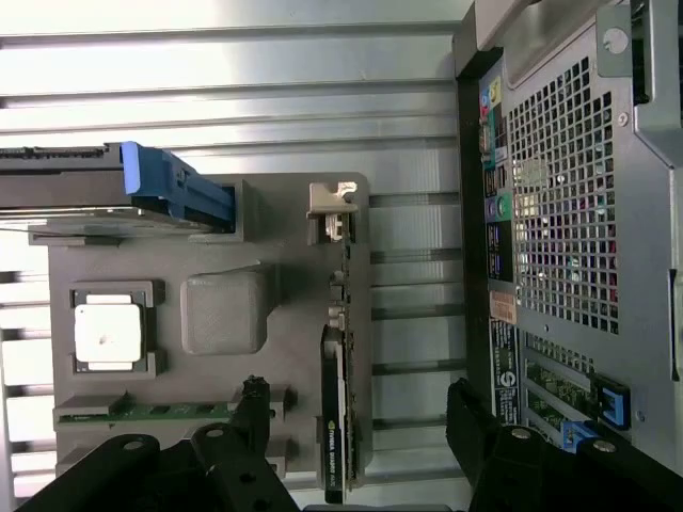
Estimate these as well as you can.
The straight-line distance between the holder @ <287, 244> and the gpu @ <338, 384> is 11 cm.
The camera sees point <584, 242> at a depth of 18 cm.
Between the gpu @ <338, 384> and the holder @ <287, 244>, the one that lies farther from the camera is the holder.
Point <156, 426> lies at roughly 28 cm from the camera.
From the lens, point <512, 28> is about 21 cm away.
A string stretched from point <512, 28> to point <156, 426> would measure 32 cm.
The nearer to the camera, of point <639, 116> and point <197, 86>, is point <639, 116>.
